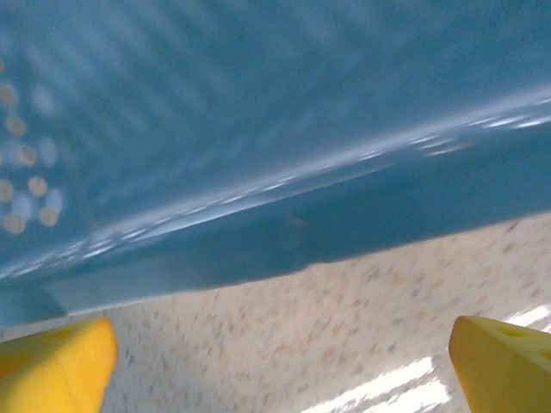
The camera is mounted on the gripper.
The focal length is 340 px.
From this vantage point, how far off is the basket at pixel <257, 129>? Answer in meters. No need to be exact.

approximately 0.14 meters

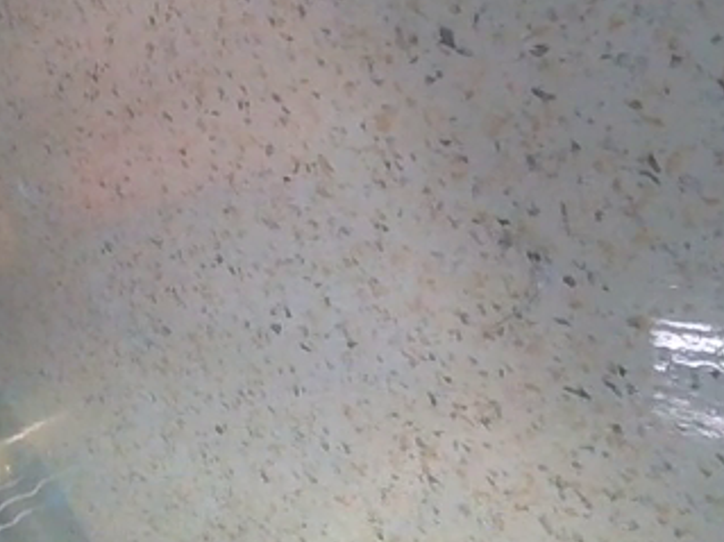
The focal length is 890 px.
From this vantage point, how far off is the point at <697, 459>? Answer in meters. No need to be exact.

approximately 0.15 meters

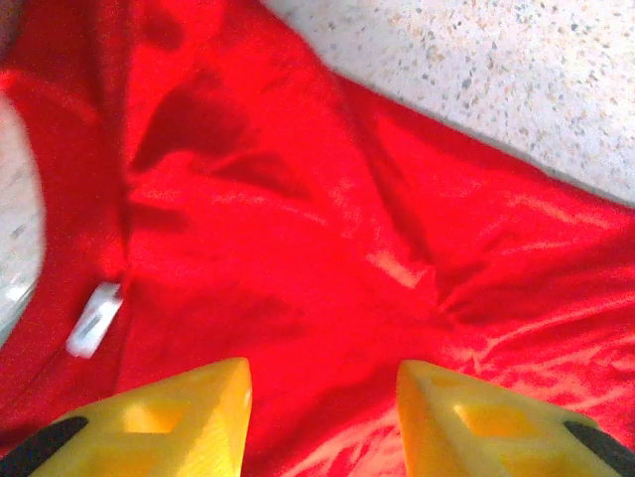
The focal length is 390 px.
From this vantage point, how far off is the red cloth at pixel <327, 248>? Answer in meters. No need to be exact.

approximately 0.18 meters

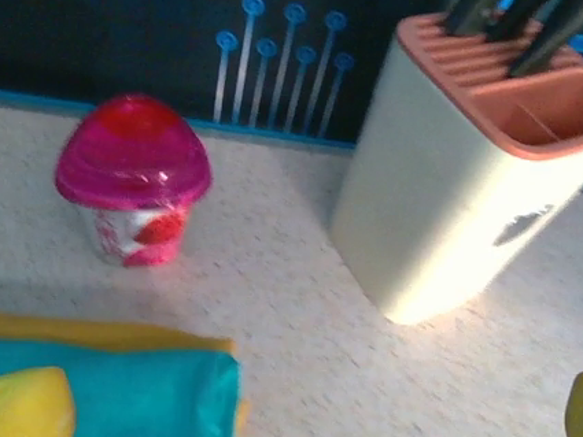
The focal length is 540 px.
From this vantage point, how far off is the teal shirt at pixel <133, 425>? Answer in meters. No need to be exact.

approximately 0.26 meters

